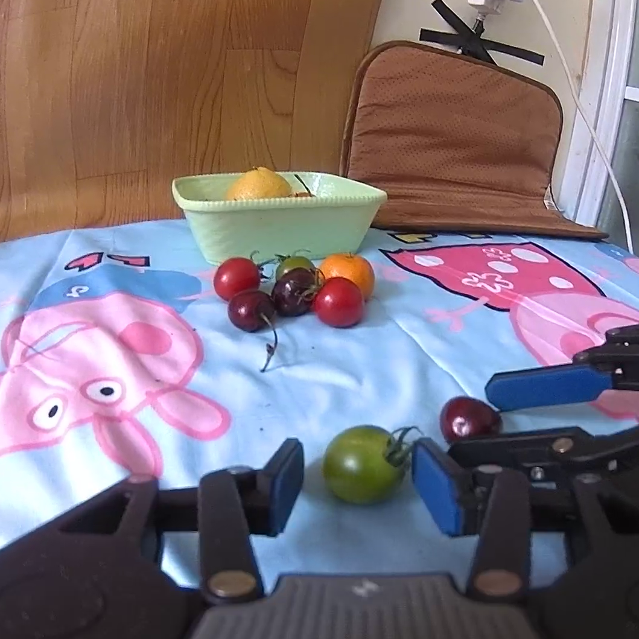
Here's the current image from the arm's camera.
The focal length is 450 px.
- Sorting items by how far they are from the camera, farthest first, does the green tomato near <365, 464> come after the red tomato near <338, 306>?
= yes
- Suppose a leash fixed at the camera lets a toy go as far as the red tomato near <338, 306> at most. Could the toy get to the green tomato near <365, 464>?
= yes
